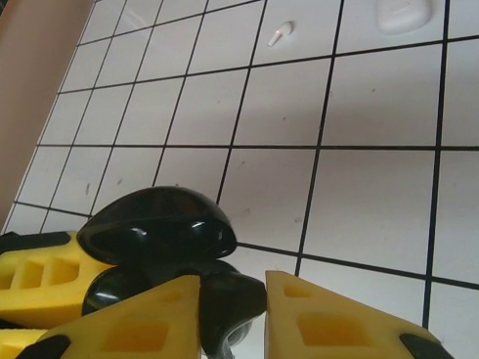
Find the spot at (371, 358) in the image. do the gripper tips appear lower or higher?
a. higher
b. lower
a. higher
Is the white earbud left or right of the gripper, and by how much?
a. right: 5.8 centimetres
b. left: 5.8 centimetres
a. right: 5.8 centimetres
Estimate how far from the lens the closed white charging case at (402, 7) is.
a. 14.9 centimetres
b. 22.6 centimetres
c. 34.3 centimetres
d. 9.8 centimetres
c. 34.3 centimetres
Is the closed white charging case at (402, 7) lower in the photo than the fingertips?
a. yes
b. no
b. no
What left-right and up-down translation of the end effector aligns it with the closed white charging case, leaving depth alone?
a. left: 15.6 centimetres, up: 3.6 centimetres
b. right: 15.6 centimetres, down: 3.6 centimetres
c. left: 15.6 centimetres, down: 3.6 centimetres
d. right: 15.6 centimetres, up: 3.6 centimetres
d. right: 15.6 centimetres, up: 3.6 centimetres
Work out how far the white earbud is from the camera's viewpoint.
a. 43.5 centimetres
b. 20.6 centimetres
a. 43.5 centimetres
